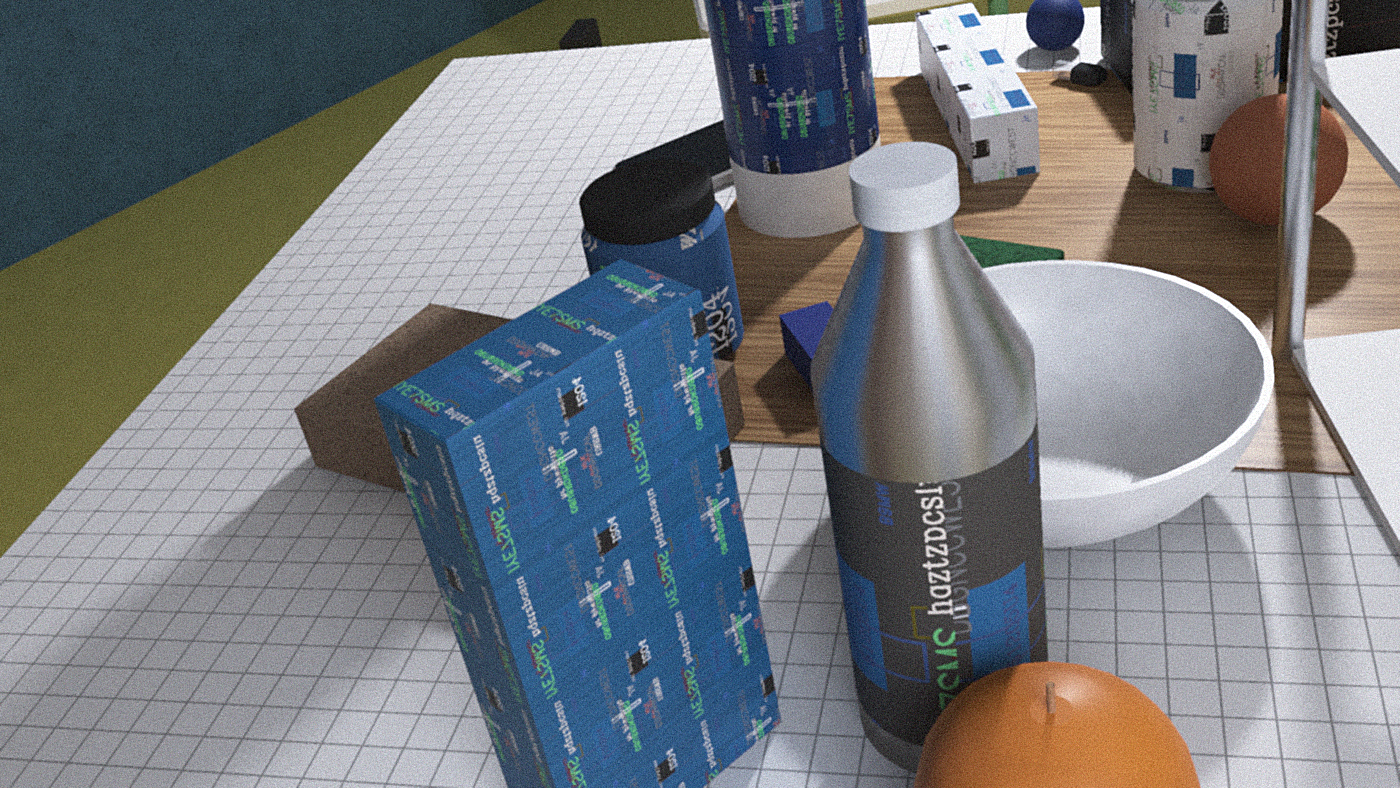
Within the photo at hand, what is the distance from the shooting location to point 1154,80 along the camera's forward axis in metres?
0.78

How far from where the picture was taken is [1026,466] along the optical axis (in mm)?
440

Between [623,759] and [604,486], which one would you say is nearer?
[604,486]

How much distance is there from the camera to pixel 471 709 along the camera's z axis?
0.56m

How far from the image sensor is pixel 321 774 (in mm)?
547

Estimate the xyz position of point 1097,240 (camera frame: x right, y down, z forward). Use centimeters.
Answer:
(21.2, -8.2, 77.9)

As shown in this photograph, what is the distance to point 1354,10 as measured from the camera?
2.887 feet

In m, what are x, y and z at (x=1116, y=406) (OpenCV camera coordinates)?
(0.183, 0.005, 0.642)

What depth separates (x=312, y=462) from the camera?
727 millimetres

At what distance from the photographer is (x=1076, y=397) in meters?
0.65

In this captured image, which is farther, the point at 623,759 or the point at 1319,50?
the point at 1319,50

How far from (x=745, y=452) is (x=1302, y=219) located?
0.26 metres

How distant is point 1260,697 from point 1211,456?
0.09 meters

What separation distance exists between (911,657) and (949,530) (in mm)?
55

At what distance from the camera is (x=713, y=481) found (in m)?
0.46

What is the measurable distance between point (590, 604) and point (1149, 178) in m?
0.50

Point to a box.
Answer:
[978,94]

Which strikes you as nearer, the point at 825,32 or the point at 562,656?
the point at 562,656
